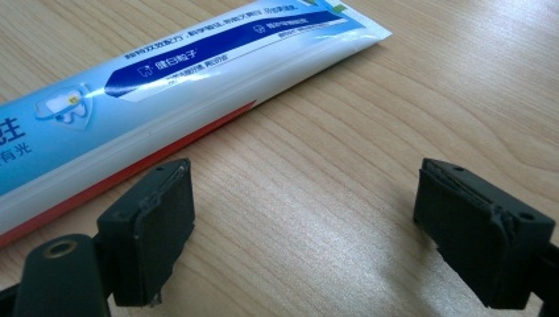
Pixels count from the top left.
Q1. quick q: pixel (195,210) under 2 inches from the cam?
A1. no

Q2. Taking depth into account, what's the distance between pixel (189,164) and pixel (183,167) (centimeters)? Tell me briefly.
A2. The 3D distance between pixel (189,164) and pixel (183,167) comes to 0.5 centimeters.

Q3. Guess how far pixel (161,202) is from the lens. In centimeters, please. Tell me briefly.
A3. The z-distance from the camera to pixel (161,202) is 6.8 centimeters.

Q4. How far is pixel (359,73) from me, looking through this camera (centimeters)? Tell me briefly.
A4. Pixel (359,73) lies at roughly 13.7 centimeters from the camera.

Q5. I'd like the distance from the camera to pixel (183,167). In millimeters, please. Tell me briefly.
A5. The z-distance from the camera to pixel (183,167) is 85 millimeters.

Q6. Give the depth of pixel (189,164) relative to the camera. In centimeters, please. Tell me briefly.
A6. Pixel (189,164) lies at roughly 9.0 centimeters from the camera.

